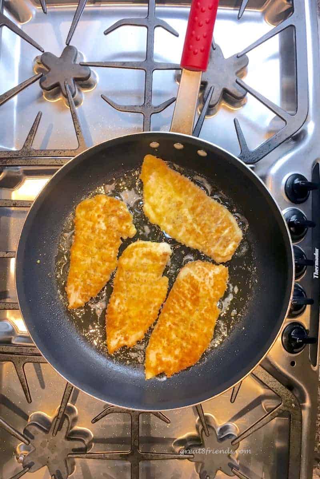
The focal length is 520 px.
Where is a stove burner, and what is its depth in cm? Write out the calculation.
Position in the image: (224, 78)
Opposite edges: (219, 46), (224, 100)
Size in pixels = √((224 − 219)² + (100 − 46)²) = 54 px
Physical size ≈ 6.6 cm
Distance = focal length × physical size ÷ size in pixels = 520 × 6.6 ÷ 54 = 63.6 cm
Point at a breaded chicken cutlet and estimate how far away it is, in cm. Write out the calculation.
Position in the image: (186, 319)
Opposite edges: (149, 378), (213, 264)
Size in pixels = √((213 − 149)² + (378 − 264)²) = 131 px
Physical size ≈ 16.7 cm
Distance = focal length × physical size ÷ size in pixels = 520 × 16.7 ÷ 131 = 66.3 cm
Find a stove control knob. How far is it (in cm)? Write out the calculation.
Position in the image: (299, 301)
Opposite edges: (294, 317), (302, 287)
Size in pixels = √((302 − 294)² + (317 − 287)²) = 31 px
Physical size ≈ 3.7 cm
Distance = focal length × physical size ÷ size in pixels = 520 × 3.7 ÷ 31 = 62.1 cm
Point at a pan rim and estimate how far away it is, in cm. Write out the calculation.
Position in the image: (285, 236)
Opposite edges: (162, 131), (173, 409)
Size in pixels = √((173 − 162)² + (409 − 131)²) = 278 px
Physical size ≈ 32.1 cm
Distance = focal length × physical size ÷ size in pixels = 520 × 32.1 ÷ 278 = 60.0 cm
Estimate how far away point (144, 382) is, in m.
0.68
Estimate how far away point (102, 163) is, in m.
0.67
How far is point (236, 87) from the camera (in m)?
0.64
